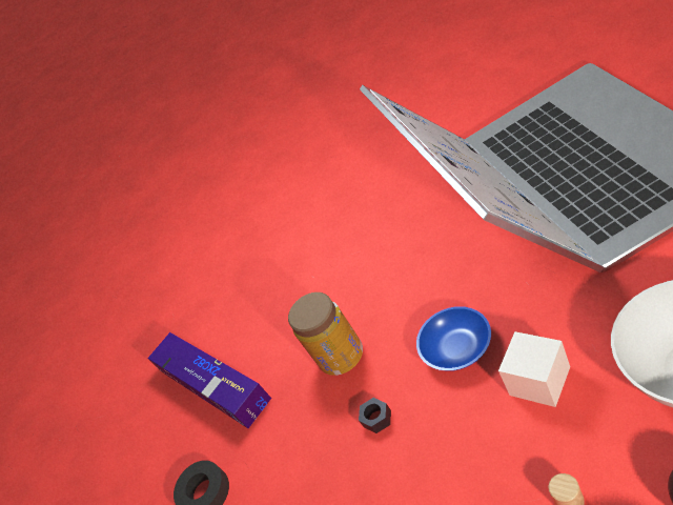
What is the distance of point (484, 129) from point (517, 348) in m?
0.41

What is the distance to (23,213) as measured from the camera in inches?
58.81

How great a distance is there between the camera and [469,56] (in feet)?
3.97

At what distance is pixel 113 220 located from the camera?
4.358 ft

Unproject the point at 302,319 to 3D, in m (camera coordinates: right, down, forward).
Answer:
(-0.040, 0.077, 0.826)

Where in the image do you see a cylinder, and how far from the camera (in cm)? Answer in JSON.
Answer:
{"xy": [566, 490], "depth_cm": 65.3}

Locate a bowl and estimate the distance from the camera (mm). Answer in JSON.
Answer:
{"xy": [453, 338], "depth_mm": 843}

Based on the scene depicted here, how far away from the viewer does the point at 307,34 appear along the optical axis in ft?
4.92

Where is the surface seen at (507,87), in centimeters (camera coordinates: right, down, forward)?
(26.4, -25.4, 111.4)

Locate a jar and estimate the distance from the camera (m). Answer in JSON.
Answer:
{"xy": [325, 334], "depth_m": 0.822}

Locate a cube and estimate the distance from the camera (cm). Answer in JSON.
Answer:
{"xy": [534, 368], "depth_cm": 72.4}

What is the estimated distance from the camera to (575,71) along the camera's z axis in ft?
3.47

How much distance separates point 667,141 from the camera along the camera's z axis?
35.43 inches

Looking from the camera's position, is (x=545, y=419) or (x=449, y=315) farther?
(x=449, y=315)

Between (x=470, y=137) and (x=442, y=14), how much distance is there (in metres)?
0.39

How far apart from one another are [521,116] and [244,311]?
19.21 inches

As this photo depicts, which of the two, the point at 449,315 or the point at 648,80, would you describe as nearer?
the point at 449,315

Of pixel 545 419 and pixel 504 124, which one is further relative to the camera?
pixel 504 124

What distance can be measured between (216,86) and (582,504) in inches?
44.77

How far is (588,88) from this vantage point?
1021 millimetres

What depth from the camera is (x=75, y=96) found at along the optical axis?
1794mm
